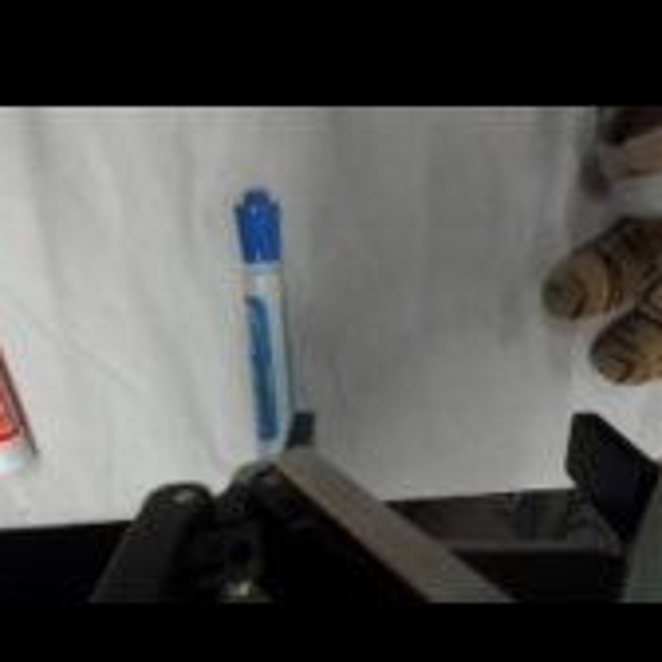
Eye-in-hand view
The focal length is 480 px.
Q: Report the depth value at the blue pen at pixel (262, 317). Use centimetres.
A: 21.8 centimetres
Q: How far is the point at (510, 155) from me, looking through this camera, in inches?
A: 8.5 inches
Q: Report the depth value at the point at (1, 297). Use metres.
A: 0.222 metres
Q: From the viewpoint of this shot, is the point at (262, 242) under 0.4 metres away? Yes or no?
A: yes
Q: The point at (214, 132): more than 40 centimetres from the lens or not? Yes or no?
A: no
